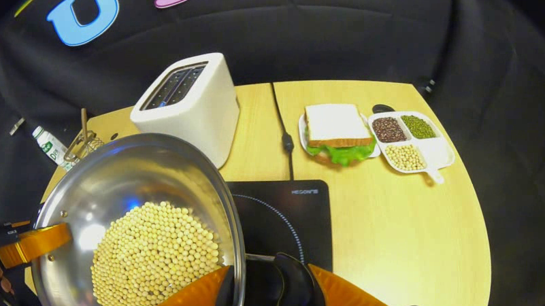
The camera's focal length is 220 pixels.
Q: Are the camera and the spot at pixel column 288, row 296 separated by more than 7 inches? True or false?
A: False
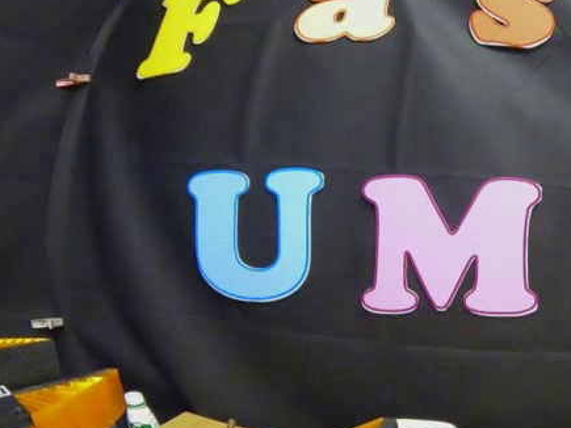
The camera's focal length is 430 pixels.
Q: Are the camera and the spot at pixel column 201, row 80 separated by more than 20 inches? True or false?
A: True
